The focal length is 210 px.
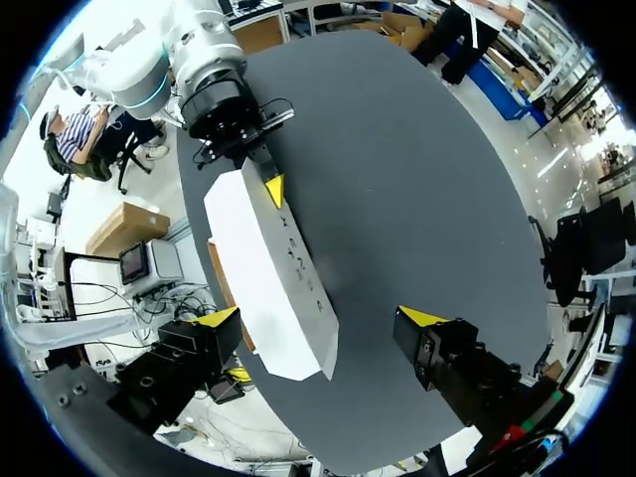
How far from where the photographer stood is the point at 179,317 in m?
0.944

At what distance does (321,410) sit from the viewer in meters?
0.292

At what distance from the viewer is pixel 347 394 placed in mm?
295

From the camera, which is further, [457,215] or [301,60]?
[301,60]

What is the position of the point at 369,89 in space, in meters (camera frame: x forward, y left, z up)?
(0.380, -0.111, 0.339)

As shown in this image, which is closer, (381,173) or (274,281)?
(274,281)

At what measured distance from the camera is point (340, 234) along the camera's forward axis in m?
0.338

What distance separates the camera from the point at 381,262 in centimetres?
32.7

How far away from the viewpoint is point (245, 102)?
16.2cm

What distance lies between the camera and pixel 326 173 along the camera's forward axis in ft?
1.164

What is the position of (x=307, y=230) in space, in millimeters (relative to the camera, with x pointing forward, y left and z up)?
(342, 21, 15)

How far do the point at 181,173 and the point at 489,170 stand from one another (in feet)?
2.271

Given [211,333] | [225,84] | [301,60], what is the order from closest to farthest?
[211,333] < [225,84] < [301,60]

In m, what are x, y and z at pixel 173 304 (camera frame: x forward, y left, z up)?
(0.954, 0.853, -0.381)

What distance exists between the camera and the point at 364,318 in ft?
1.036

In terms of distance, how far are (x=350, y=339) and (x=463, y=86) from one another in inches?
87.50

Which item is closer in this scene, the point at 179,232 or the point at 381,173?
the point at 381,173

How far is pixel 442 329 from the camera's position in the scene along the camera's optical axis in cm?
6.7

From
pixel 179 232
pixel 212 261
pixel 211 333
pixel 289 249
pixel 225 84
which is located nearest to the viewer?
pixel 211 333

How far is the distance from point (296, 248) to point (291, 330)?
0.114 metres

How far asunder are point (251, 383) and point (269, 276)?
1.238 m

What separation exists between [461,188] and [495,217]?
10.3 cm

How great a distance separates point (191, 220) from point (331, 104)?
373 mm
